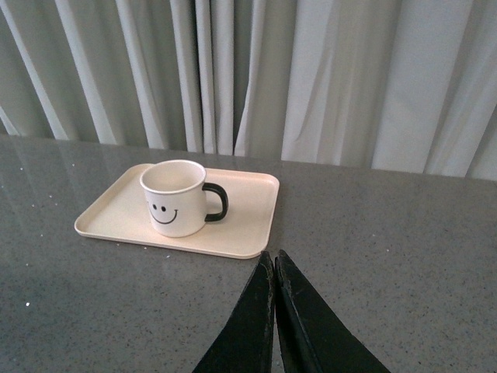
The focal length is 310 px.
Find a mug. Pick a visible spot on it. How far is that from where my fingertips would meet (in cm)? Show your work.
Where the fingertips would meet: at (273, 259), depth ≈ 10.0 cm
Mug: at (180, 215), depth ≈ 43.0 cm
Forward = object depth - fingertip depth = 43.0 - 10.0 = 33.0 cm
Right of the fingertips ≈ -10.3 cm
Down from the fingertips ≈ 1.3 cm
Straight-line distance = sqrt(forward^2 + right^2 + down^2) = sqrt(33.0^2 + (-10.3)^2 + 1.3^2) = 34.6 cm
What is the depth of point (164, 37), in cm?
60.7
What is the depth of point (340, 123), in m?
0.61
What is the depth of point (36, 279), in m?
0.40
